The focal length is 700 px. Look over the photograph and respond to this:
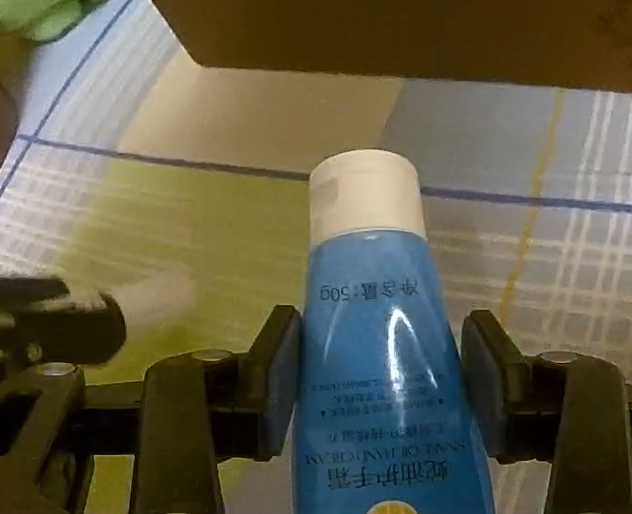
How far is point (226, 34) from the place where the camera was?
328 millimetres

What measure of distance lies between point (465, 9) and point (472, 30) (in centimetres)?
1.3

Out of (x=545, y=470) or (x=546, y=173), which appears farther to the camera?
(x=546, y=173)

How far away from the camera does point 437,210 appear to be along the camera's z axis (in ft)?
0.863

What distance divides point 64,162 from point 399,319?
0.958 ft

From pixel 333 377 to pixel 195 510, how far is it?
0.064 metres

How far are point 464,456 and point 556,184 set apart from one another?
154mm

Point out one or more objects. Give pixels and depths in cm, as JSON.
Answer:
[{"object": "checked tablecloth", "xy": [575, 259], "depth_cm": 23.1}, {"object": "blue hand cream tube", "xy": [381, 335], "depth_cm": 13.1}]

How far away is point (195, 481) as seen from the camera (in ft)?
0.235

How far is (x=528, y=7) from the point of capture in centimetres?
23.1

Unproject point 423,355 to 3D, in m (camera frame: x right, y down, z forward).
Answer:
(0.019, 0.018, 0.129)

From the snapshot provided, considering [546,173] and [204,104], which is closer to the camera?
[546,173]

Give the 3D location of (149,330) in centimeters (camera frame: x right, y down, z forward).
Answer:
(-6.9, 3.1, 28.9)

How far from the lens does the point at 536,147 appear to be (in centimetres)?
25.8

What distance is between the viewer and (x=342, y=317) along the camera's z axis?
13.4 cm

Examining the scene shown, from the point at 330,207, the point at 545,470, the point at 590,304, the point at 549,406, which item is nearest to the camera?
the point at 549,406

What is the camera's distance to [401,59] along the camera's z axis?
291mm

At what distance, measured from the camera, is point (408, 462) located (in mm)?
119
